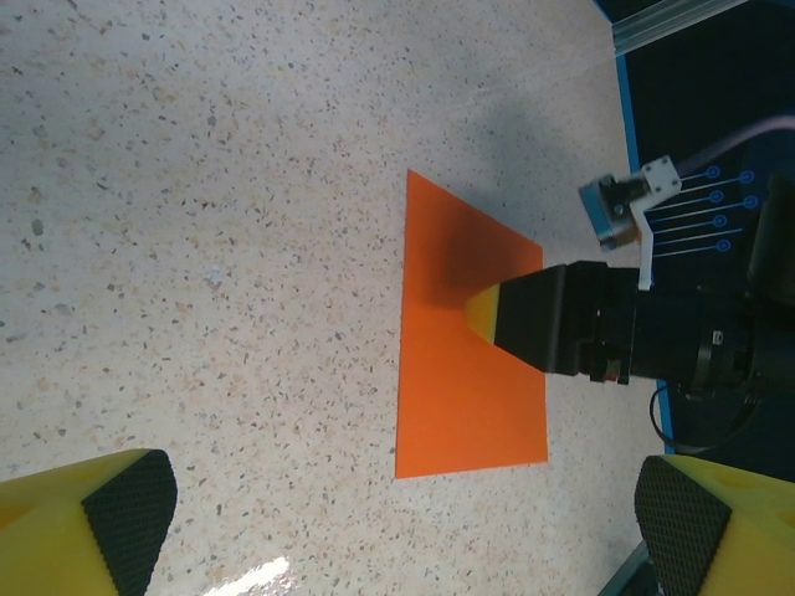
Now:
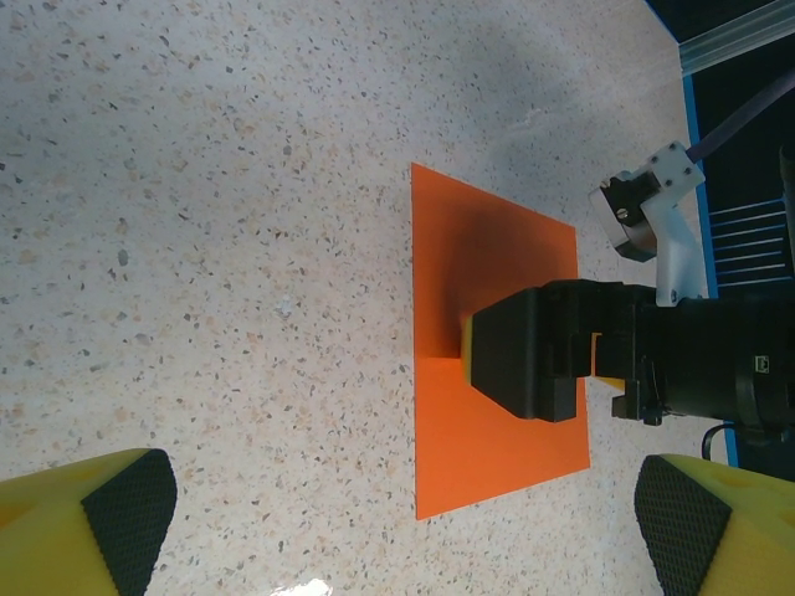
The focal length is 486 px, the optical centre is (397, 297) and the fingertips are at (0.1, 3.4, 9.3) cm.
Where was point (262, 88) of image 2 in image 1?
[183, 57]
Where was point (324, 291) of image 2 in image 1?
[255, 260]
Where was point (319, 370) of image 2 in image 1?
[253, 338]
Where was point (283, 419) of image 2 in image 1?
[217, 386]
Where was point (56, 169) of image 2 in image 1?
out of view
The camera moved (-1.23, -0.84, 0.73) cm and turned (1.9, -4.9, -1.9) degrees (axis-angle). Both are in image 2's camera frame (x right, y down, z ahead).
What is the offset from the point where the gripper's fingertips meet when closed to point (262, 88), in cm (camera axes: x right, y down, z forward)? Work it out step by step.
In image 1: (183, 57)
Lens distortion: small, but the point shifts too little to triangulate reliably
Depth ≈ 21.0 cm
Right of the camera = (x - centre x) × depth / focal length = (262 - 397) × 21.0 / 486 = -5.8 cm
Down from the camera = (y - centre y) × depth / focal length = (88 - 297) × 21.0 / 486 = -9.0 cm
From the fingertips = (right, down, depth) - fingertips = (-5.8, -9.0, 21.0) - (0.1, 3.4, 9.3) = (-5.9, -12.4, 11.7) cm
Between the fingers? no
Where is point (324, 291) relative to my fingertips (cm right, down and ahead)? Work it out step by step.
In image 1: (255, 260)
Lens distortion: small
With the camera's turn undone = (255, 260) rotated by (-1.9, 4.9, 1.9) degrees = (300, 273)
Parallax in x = 300 - 324 = -24 px
Pixels from centre = 300 - 397 = -97 px
Depth = (focal length × move right - pixels from centre × move ahead) / parallax = (486 × (-1.23) - (-97) × 0.73) / (-24) = (-597.78 - (-70.81)) / (-24) = -526.97 / (-24) = 22.0 cm
Right of the camera = (x - centre x) × depth / focal length = (324 - 397) × 22.0 / 486 = -3.3 cm
Down from the camera = (y - centre y) × depth / focal length = (291 - 297) × 22.0 / 486 = -0.3 cm
From the fingertips = (right, down, depth) - fingertips = (-3.3, -0.3, 22.0) - (0.1, 3.4, 9.3) = (-3.4, -3.7, 12.7) cm
Between the fingers? no
